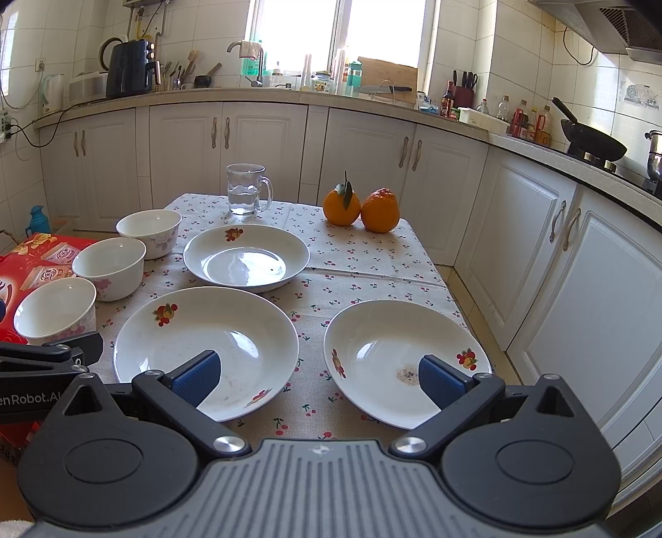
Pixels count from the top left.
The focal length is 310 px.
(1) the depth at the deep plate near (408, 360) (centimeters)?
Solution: It's roughly 32.1 centimeters from the lens.
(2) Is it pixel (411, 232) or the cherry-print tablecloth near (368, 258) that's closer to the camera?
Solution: The nearer one is the cherry-print tablecloth near (368, 258).
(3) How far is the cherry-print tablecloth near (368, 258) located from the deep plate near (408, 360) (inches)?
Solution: Estimated: 9.6 inches.
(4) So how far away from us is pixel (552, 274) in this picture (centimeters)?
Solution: 77.9 centimeters.
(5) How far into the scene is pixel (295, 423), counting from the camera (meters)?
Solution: Approximately 0.244 meters.
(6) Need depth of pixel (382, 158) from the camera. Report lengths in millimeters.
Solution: About 1239 millimeters from the camera.
